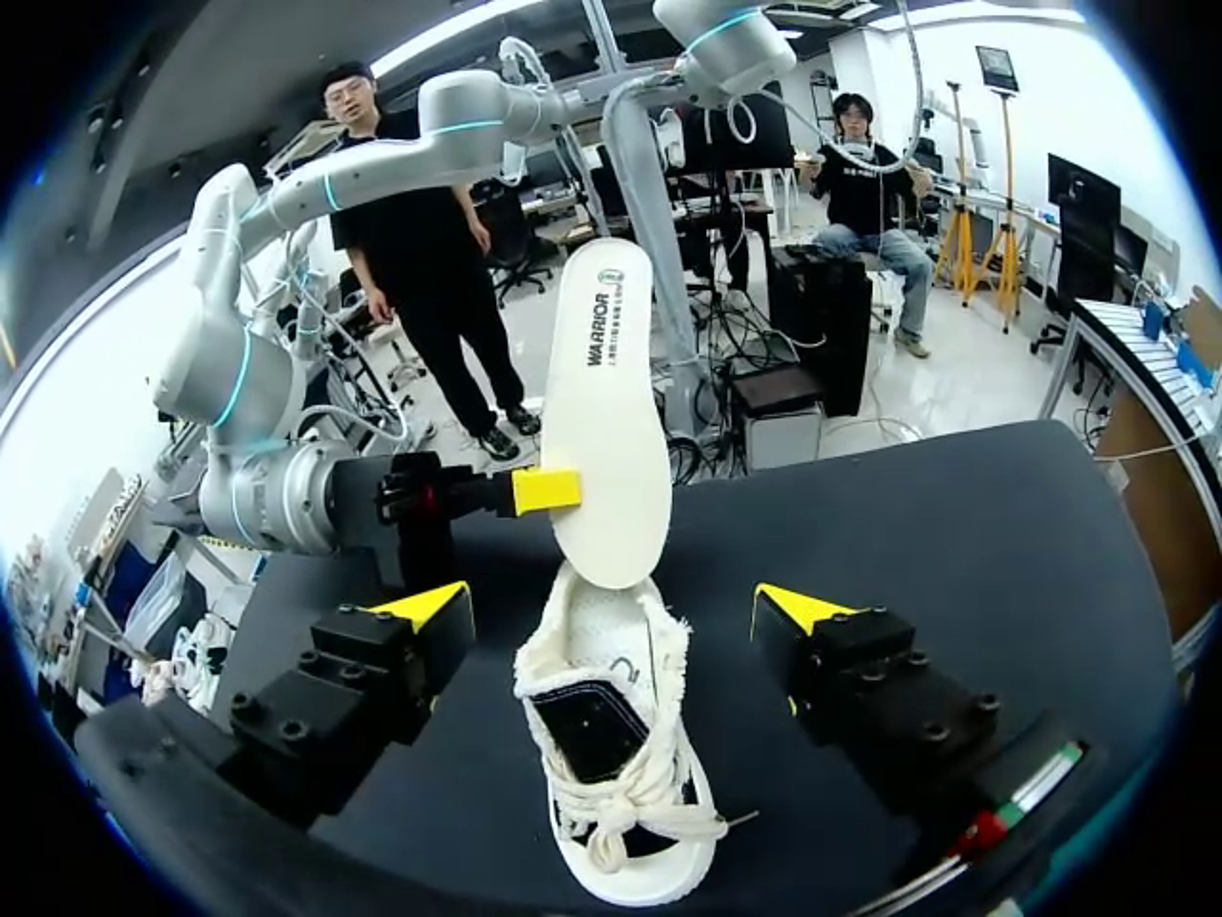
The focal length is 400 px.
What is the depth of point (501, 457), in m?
1.746
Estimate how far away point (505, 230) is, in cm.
301.8
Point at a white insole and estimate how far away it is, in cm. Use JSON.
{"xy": [611, 419], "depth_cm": 24.6}
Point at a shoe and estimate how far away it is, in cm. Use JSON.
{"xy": [611, 763], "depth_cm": 15.3}
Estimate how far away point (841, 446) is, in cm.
134.2
